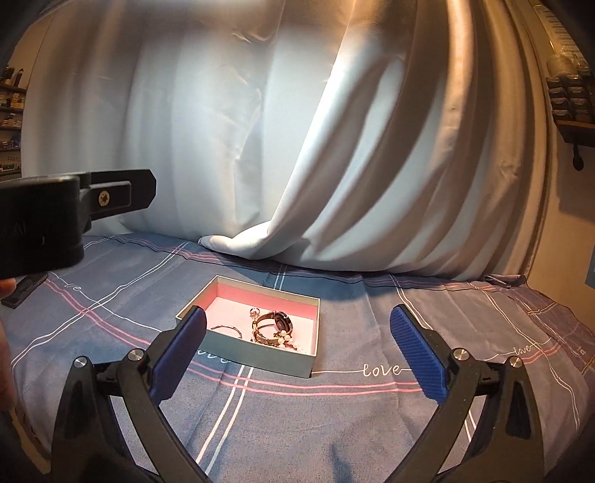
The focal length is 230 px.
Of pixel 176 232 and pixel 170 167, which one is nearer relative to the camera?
pixel 170 167

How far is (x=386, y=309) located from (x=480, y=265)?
478 millimetres

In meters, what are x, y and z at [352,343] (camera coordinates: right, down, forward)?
(0.091, 0.171, 0.346)

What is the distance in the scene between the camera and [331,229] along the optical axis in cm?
47.9

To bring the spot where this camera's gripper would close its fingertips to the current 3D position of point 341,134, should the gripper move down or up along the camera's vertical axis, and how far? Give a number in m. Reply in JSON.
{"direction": "up", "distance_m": 0.223}

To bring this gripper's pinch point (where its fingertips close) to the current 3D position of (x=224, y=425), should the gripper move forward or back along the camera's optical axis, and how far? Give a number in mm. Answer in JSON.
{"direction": "forward", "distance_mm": 50}

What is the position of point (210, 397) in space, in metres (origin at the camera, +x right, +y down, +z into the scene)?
(-0.106, 0.191, 0.215)

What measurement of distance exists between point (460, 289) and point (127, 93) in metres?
1.097

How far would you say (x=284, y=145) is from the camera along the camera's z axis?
45.3cm

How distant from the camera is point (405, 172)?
1.455 feet

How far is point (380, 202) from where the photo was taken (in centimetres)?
47.7

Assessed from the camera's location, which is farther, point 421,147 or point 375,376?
point 421,147

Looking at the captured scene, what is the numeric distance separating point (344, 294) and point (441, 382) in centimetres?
45.5

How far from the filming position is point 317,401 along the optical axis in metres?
0.232

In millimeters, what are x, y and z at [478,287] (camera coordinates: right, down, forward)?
(585, 151, 556)

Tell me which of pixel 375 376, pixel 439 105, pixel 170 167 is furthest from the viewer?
pixel 170 167

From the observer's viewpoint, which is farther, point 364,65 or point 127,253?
point 127,253

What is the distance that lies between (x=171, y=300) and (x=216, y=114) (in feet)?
1.379

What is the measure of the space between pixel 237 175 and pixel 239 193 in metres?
0.049

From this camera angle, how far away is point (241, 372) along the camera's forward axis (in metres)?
0.268

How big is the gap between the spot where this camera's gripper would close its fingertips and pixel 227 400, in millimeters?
201

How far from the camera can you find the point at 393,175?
45.2cm

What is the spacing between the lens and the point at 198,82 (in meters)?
0.394

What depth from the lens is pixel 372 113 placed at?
0.356m

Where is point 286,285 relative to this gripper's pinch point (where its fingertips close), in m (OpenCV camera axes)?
(-0.027, 0.068, 0.388)

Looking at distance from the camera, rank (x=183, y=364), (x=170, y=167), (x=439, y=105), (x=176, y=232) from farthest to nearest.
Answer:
(x=176, y=232) > (x=170, y=167) > (x=439, y=105) > (x=183, y=364)

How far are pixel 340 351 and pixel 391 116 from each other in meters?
0.415
